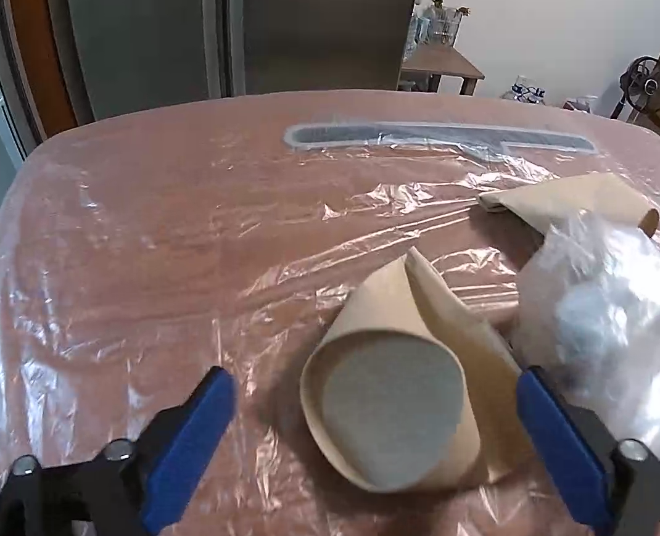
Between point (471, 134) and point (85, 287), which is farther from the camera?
point (471, 134)

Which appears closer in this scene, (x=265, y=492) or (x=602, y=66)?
(x=265, y=492)

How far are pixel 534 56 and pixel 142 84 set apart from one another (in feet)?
6.038

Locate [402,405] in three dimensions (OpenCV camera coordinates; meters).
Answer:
(0.019, 0.037, 0.097)

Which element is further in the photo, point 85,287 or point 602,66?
point 602,66

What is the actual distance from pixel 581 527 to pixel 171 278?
0.204m

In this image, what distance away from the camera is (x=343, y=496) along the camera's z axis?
11.1cm

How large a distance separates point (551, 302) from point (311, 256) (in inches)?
4.15

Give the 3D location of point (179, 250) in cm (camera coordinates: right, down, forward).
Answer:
(-7.2, -0.8, 17.1)

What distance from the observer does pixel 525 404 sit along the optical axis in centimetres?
9.3

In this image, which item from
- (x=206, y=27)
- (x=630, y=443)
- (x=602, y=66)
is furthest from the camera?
(x=602, y=66)

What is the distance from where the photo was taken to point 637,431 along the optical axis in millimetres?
84

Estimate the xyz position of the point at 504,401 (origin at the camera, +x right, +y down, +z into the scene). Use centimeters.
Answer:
(6.2, 4.8, 12.0)

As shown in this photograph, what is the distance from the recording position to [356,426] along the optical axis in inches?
4.20

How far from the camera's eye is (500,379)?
12.3 centimetres

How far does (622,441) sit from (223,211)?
18.8 cm

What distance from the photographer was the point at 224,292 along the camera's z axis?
0.522 ft

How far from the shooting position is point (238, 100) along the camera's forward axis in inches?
10.20

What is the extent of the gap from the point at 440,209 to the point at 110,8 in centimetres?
94.3

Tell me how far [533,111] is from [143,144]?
1.069ft

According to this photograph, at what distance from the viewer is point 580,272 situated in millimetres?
92

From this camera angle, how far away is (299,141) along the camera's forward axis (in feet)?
0.747

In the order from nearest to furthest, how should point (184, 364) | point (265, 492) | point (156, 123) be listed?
point (265, 492) < point (184, 364) < point (156, 123)
